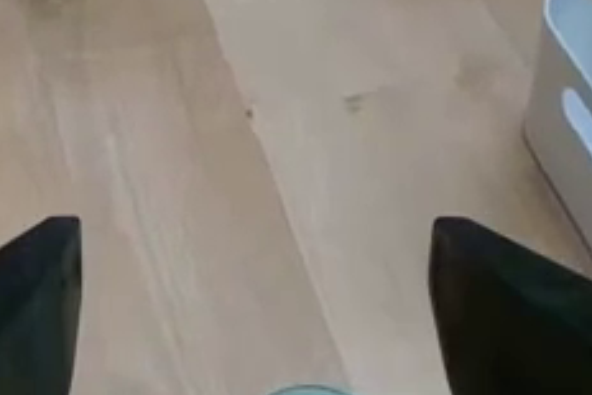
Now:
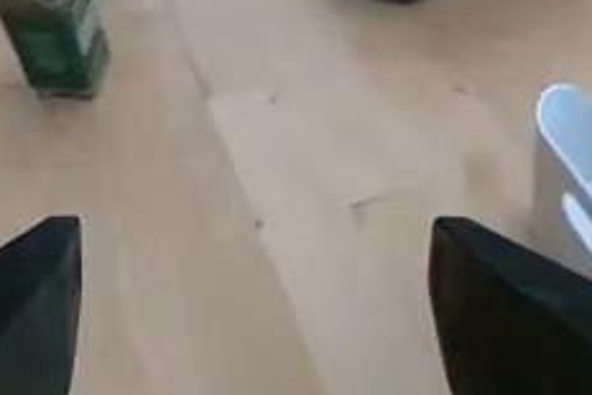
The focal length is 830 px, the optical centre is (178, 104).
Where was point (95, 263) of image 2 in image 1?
[83, 149]
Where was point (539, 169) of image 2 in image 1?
[539, 68]
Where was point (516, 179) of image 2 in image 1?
[514, 80]
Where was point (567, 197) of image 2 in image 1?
[568, 92]
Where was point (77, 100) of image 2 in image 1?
out of view
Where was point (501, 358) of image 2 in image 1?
on the gripper
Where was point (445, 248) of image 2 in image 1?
on the gripper
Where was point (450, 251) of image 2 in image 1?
on the gripper
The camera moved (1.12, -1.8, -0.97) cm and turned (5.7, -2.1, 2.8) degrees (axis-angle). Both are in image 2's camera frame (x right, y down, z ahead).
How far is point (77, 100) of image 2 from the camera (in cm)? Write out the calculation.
Same point in image 1: out of view, so can't triangulate
Estimated depth ~ 50.1 cm
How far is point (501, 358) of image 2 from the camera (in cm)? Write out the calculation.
Same point in image 1: it moves with the camera, so can't triangulate
Estimated depth ~ 8.6 cm
